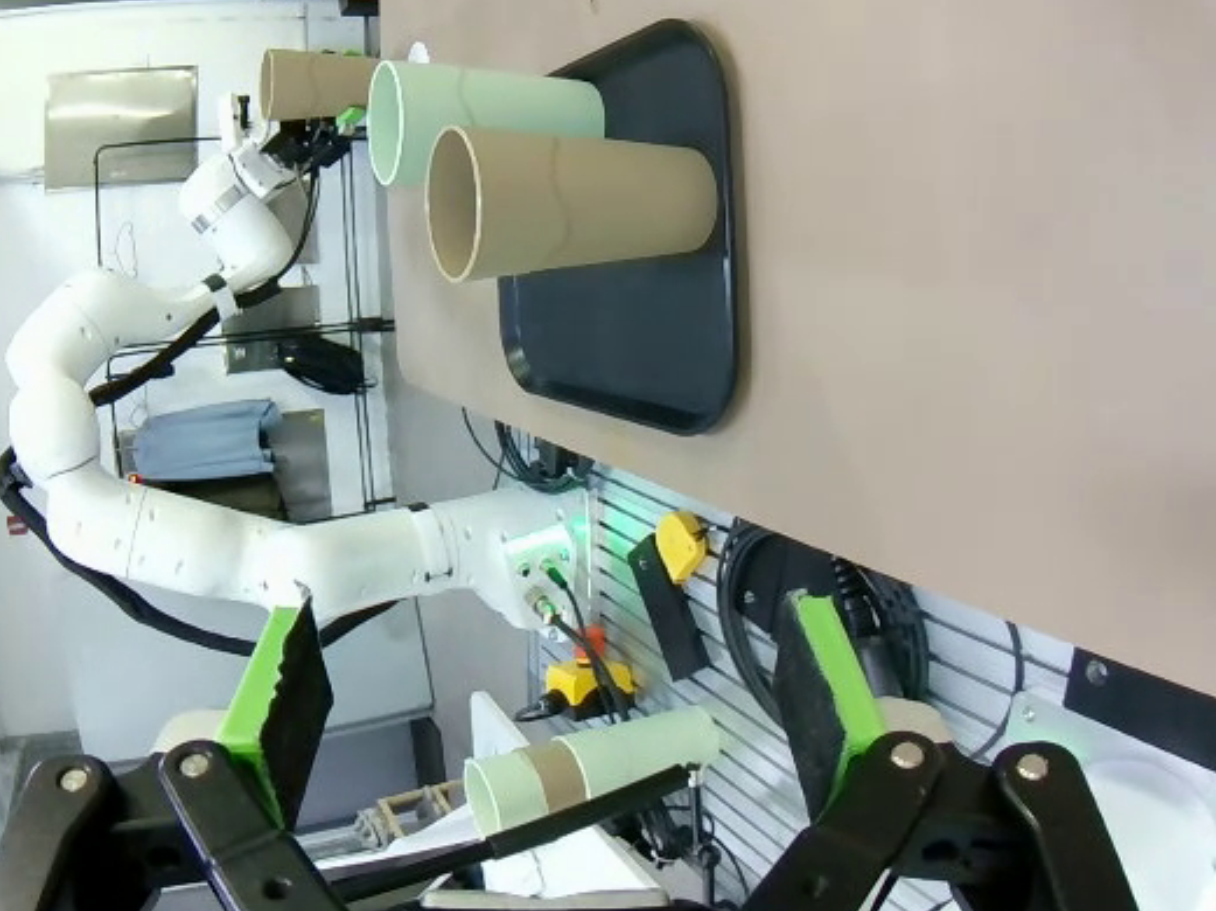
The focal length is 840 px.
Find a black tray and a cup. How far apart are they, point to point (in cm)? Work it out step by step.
Black tray: pixel (631, 339), depth ≈ 60.2 cm
Cup: pixel (418, 99), depth ≈ 52.2 cm
Gap in the image plane ≈ 21.0 cm
Depth gap = 60.2 - 52.2 = 8.0 cm
Total distance = √(gap in the image plane² + depth gap²) = √(21.0² + 8.0²) = 22.5 cm
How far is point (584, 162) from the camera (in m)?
0.449
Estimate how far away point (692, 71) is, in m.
0.496
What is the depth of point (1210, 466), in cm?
23.9
